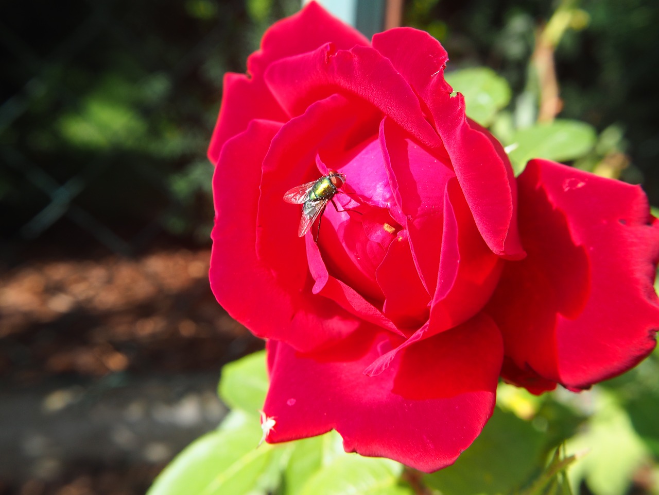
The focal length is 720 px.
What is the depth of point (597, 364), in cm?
8.4
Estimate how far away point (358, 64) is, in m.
0.086
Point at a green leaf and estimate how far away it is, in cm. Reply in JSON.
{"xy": [552, 143], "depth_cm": 14.0}
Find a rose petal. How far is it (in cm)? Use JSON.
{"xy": [390, 395], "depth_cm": 8.9}
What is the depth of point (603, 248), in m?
0.084
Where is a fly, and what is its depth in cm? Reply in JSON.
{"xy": [314, 199], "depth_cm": 9.5}
